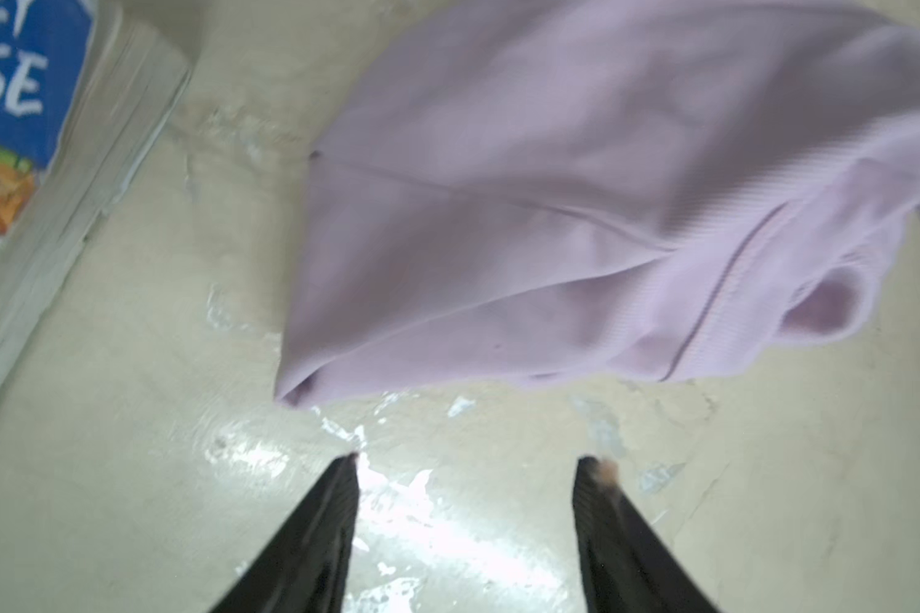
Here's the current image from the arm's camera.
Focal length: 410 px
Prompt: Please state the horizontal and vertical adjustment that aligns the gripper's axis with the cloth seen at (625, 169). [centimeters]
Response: You'd move 5.1 centimeters to the right and 5.0 centimeters up.

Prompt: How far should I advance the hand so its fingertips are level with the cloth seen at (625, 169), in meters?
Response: That'd be 0.063 meters.

